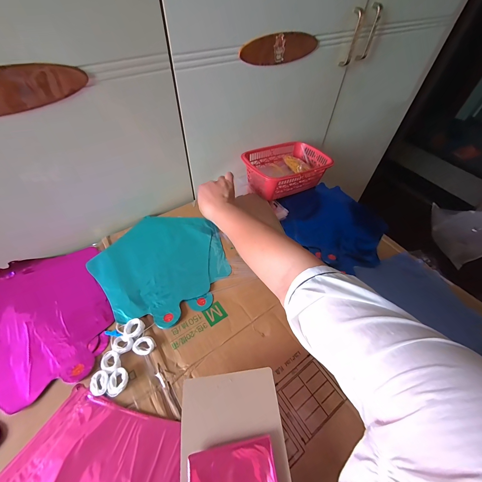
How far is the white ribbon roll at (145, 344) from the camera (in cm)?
35.5
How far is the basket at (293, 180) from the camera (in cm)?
60.3
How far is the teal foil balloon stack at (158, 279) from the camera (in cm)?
45.9
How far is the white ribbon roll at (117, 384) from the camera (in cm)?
32.3
